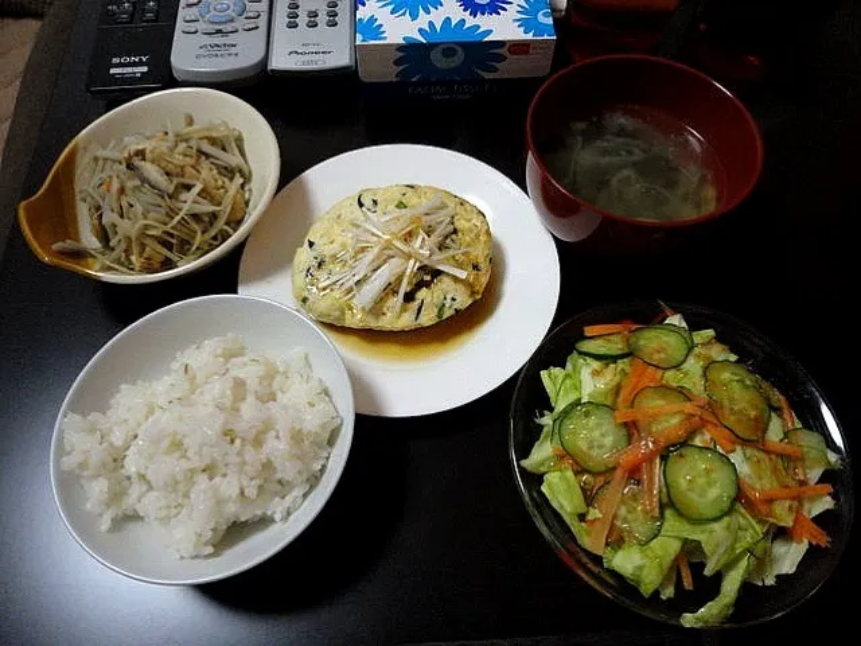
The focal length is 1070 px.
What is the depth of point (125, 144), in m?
0.604
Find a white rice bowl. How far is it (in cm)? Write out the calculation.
Pixel: (202, 440)
Edge pixels: (73, 534), (328, 343)
Span in the image = √((328 − 73)² + (534 − 343)²) = 319 px
Physical span ≈ 15.4 cm
Depth = focal length × physical span / span in the image = 1070 × 15.4 / 319 = 51.7 cm
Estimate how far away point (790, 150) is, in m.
0.647
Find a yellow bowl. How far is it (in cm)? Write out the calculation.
Pixel: (131, 120)
Edge pixels: (23, 233), (268, 123)
Span in the image = √((268 − 23)² + (233 − 123)²) = 269 px
Physical span ≈ 15.2 cm
Depth = focal length × physical span / span in the image = 1070 × 15.2 / 269 = 60.5 cm
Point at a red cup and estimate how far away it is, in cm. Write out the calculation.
Pixel: (647, 97)
Edge pixels: (529, 151), (758, 127)
Span in the image = √((758 − 529)² + (151 − 127)²) = 230 px
Physical span ≈ 12.3 cm
Depth = focal length × physical span / span in the image = 1070 × 12.3 / 230 = 57.2 cm
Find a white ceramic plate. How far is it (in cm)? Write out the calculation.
Pixel: (458, 338)
Edge pixels: (277, 195), (533, 349)
Span in the image = √((533 − 277)² + (349 − 195)²) = 299 px
Physical span ≈ 16.2 cm
Depth = focal length × physical span / span in the image = 1070 × 16.2 / 299 = 58.0 cm
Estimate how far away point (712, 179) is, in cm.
57.0
